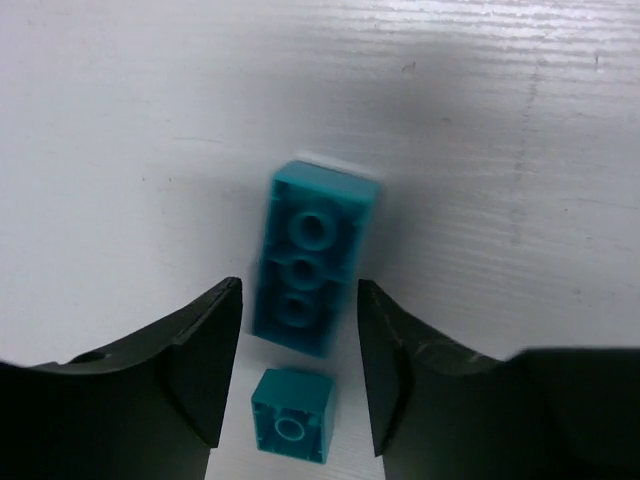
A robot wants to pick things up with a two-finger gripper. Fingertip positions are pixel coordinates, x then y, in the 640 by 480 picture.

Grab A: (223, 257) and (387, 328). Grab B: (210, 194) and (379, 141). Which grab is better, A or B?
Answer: A

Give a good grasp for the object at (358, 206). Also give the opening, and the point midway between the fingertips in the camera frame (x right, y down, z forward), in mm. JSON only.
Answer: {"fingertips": [[245, 236], [383, 280]], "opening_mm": 55, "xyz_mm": [0, 5, 149]}

